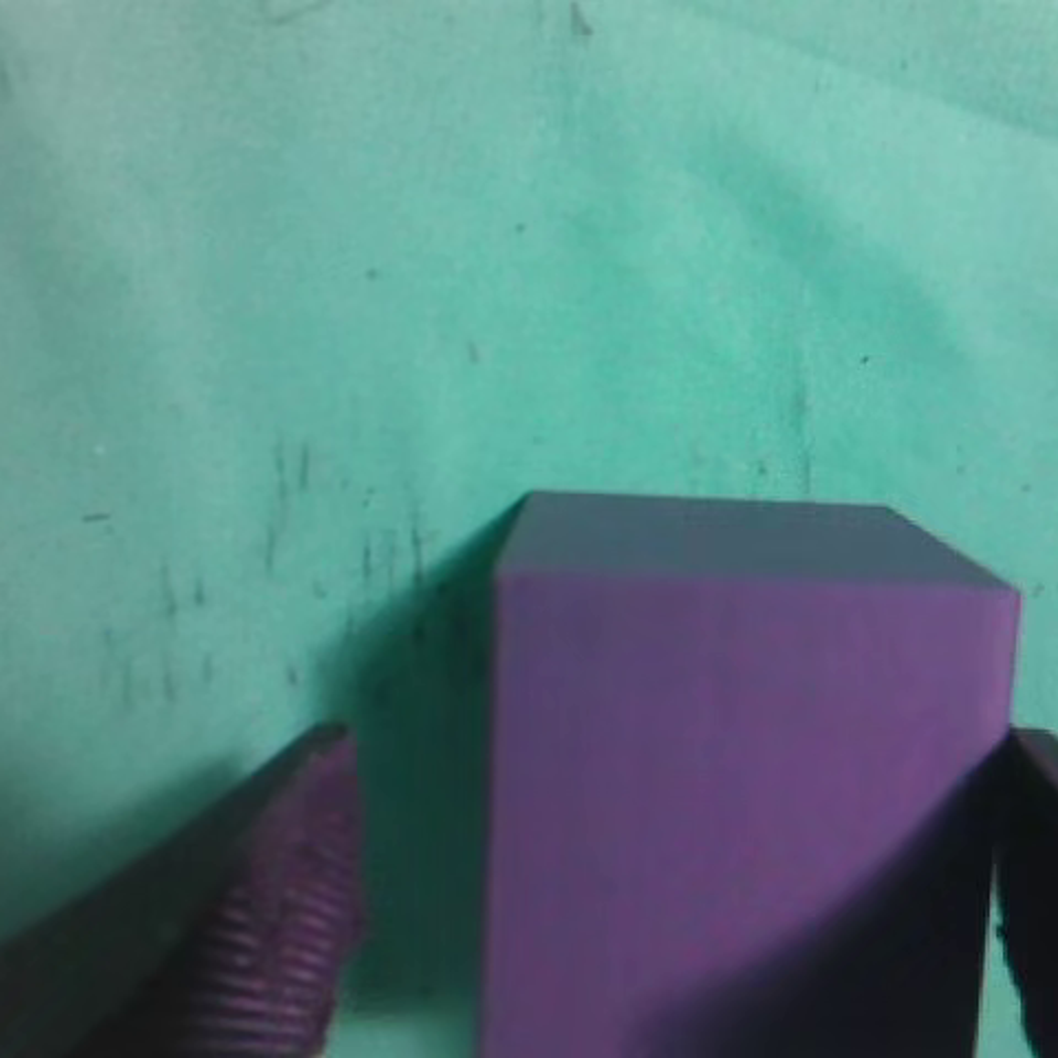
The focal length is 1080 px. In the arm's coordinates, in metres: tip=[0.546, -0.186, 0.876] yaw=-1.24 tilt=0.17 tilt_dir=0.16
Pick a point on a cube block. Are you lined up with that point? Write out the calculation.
Cube block: pixel (746, 772)
Going straight down, the gripper lands at: (669, 716)
Gap right in the picture ~ 0.008 m
Gap up in the picture ~ -0.005 m
Picture right, in the arm's axes = (cos(yaw), sin(yaw)) = (cos(-1.24), sin(-1.24)) = (0.325, -0.946)
Picture up, in the arm's axes = (-sin(yaw), cos(yaw)) = (0.946, 0.325)
Move = gap right * picture right + gap up * picture up = 0.008 * (0.325, -0.946) + (-0.005) * (0.946, 0.325) = (-0.002, -0.009) m
New position = tip + move = (0.546, -0.186) + (-0.002, -0.009) = (0.544, -0.195) m
Length of the move = sqrt((-0.002)**2 + (-0.009)**2) = 0.009 m
Lined up (within 0.02 m)? 0.009 < 0.02, so yes
